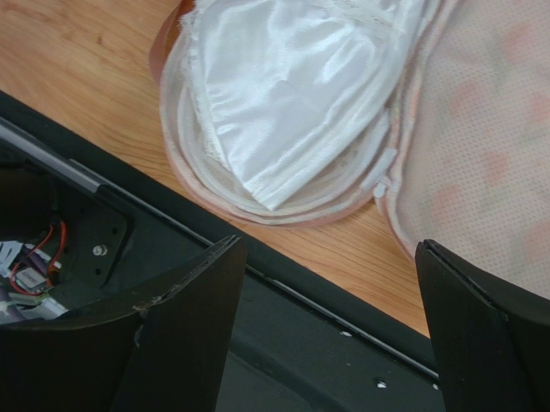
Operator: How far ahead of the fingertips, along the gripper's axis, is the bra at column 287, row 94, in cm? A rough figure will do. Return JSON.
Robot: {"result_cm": 13}
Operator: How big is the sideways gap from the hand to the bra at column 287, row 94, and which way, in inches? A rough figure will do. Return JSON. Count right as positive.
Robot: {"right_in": -1}
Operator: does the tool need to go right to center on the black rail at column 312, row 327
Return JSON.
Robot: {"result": false}
